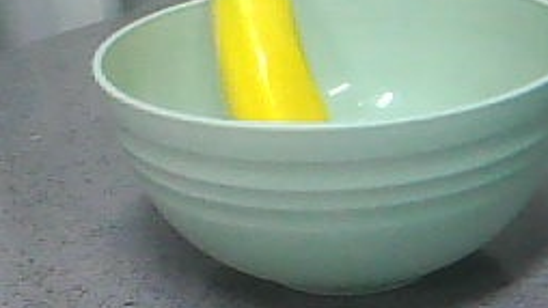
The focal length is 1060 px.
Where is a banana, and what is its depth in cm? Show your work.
Pixel: (266, 74)
Opposite edges: (219, 53), (296, 26)
Size in the image = √((296 − 219)² + (53 − 26)²) = 82 px
Physical size ≈ 3.8 cm
Depth = focal length × physical size ÷ size in the image = 1060 × 3.8 ÷ 82 = 49.1 cm
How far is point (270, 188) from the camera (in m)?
0.356
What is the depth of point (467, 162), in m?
0.363
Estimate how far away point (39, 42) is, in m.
0.761
